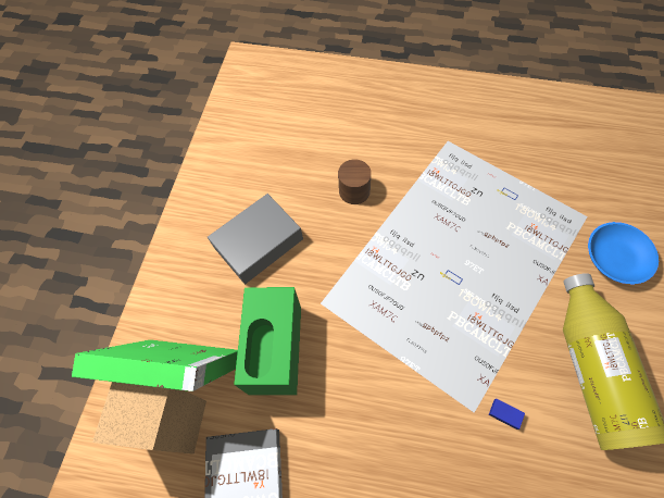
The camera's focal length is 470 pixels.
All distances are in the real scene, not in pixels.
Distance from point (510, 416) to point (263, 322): 279 millimeters
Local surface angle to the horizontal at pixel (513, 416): 1 deg
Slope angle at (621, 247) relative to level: 2 deg
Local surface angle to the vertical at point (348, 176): 90 deg
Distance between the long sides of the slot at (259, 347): 27 millimeters
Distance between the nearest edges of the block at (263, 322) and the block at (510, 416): 209 millimeters
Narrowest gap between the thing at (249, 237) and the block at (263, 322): 34 millimeters
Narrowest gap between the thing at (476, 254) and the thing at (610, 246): 19 millimeters
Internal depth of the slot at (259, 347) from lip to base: 25 millimeters
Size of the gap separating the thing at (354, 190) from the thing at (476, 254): 38 millimeters
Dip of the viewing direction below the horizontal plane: 65 deg
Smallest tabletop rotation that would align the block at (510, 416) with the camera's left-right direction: 29 deg
